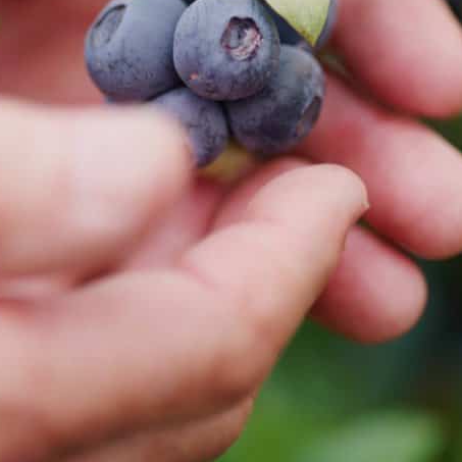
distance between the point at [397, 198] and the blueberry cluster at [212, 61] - 5.6 centimeters
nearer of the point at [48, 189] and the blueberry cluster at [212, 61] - the point at [48, 189]
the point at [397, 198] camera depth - 25.4 centimeters
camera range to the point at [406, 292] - 25.4 centimeters
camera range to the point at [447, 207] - 25.1 centimeters
